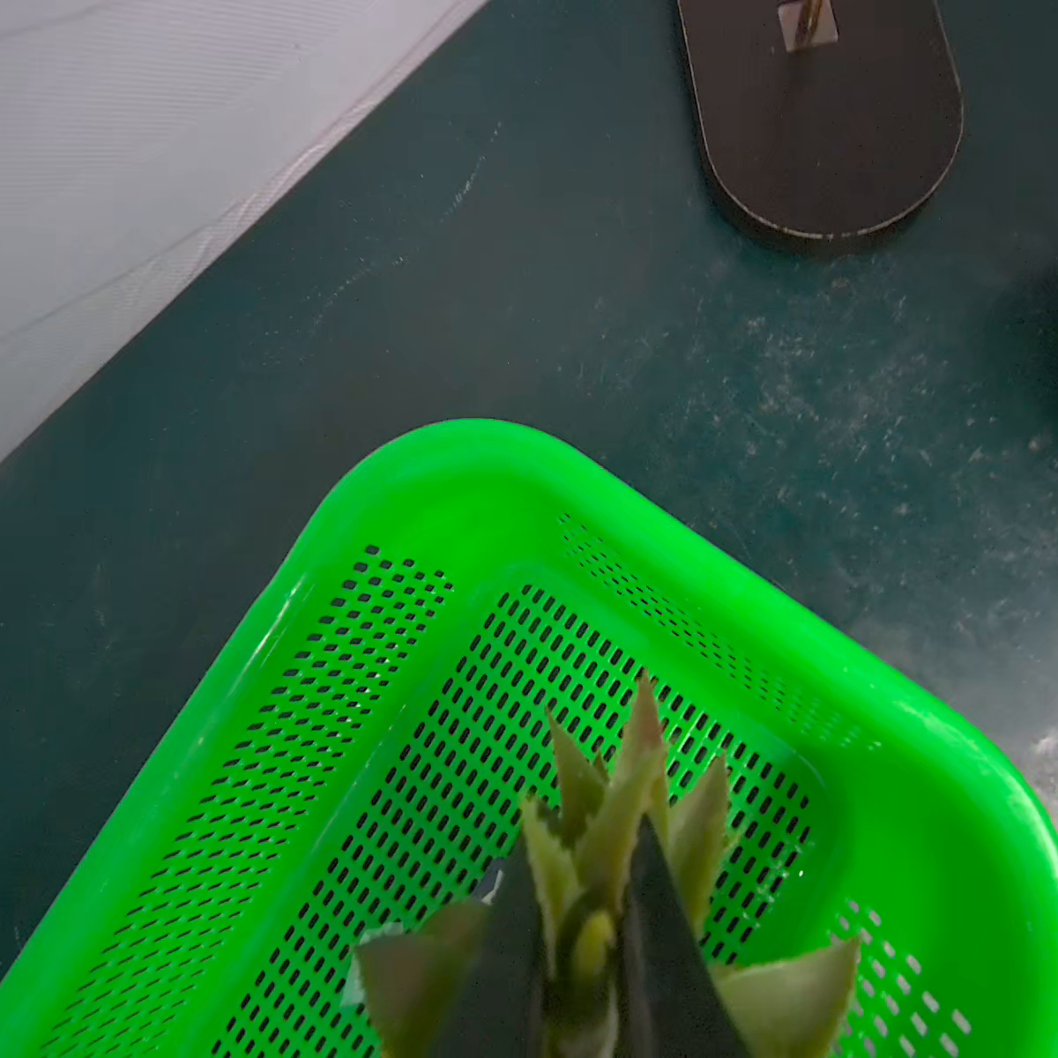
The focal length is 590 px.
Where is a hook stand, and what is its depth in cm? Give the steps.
Pixel: (828, 138)
Endpoints: (694, 128), (963, 128)
Size in pixels = 963 - 694 = 269 px
Physical size ≈ 12.3 cm
Depth = focal length × physical size / size in pixels = 590 × 12.3 / 269 = 27.0 cm
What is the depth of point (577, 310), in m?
0.304
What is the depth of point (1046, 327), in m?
0.271
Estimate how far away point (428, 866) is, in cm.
26.8
